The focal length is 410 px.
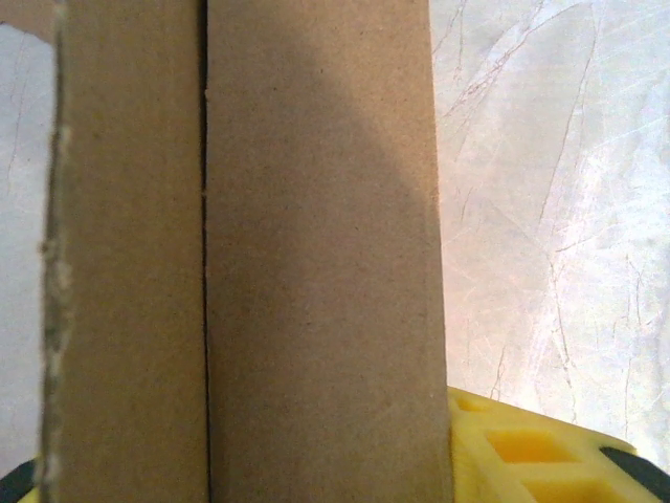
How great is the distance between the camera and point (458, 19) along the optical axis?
215 mm

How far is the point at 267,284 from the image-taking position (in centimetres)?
6.5

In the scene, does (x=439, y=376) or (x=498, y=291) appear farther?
(x=498, y=291)

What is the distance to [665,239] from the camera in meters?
0.201

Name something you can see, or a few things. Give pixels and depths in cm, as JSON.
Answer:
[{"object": "box", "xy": [314, 262], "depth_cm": 6.5}]

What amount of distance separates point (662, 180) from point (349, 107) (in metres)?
0.212

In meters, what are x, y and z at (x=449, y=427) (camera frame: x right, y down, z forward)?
(0.020, 0.030, 0.069)

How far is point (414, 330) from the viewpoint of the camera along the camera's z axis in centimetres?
6.5

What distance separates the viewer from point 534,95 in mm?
210

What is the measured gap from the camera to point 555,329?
20.4 centimetres

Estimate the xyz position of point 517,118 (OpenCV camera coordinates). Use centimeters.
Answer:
(9.7, -6.9, 21.0)

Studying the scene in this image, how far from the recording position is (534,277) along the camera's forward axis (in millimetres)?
206

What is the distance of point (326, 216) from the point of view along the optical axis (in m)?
0.065

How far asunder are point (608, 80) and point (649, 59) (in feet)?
0.072

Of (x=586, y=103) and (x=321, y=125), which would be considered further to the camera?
(x=586, y=103)

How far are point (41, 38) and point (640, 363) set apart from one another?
365 millimetres

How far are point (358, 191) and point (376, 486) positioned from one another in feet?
0.152
